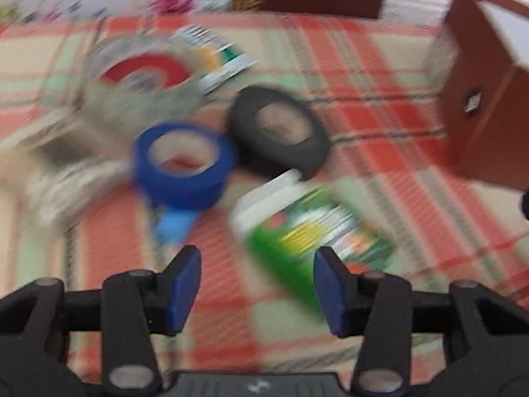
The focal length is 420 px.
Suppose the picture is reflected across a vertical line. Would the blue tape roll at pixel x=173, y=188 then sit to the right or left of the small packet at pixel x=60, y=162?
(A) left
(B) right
A
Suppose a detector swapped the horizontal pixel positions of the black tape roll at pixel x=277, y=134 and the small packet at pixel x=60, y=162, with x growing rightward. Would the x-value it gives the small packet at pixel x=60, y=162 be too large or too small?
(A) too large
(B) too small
A
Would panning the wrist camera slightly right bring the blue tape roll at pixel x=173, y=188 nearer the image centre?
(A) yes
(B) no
B
